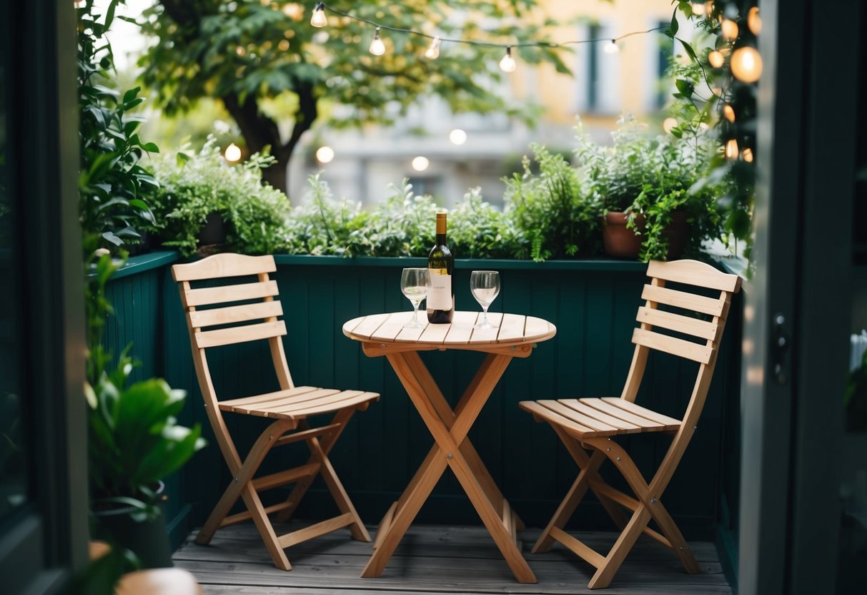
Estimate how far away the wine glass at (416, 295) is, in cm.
325.0
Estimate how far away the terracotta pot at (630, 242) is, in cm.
360.0
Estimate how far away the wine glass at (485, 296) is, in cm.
325.4
